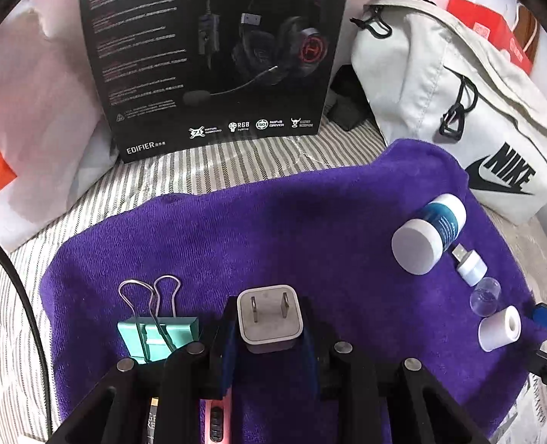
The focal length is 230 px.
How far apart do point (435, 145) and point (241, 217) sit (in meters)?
0.197

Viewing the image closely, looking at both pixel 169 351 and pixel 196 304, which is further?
pixel 196 304

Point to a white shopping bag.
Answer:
(24, 132)

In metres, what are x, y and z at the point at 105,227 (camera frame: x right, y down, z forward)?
(-0.097, 0.001, 0.111)

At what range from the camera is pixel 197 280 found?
0.425 ft

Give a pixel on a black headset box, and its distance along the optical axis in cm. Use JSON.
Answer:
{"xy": [215, 64], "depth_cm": 15.4}

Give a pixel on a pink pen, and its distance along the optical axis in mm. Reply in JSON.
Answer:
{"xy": [216, 433], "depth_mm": 70}

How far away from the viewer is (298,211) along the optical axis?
0.482 feet

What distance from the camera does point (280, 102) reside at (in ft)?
0.664

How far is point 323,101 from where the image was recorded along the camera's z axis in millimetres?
212

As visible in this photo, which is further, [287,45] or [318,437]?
[287,45]

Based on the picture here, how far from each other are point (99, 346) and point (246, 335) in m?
0.088

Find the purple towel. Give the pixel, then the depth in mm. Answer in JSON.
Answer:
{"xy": [310, 227], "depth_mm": 152}

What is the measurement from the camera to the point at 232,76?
0.550 feet

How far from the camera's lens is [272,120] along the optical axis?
21.7cm

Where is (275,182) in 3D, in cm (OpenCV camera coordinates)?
(0.2, -2.3, 13.9)

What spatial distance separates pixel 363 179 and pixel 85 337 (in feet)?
0.662

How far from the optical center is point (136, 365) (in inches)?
2.39

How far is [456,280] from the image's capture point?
14.1cm

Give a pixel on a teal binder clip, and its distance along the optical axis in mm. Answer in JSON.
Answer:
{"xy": [157, 332], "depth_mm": 92}

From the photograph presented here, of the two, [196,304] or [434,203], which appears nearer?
[196,304]

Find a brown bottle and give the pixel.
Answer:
(152, 425)

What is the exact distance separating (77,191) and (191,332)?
17.7 cm
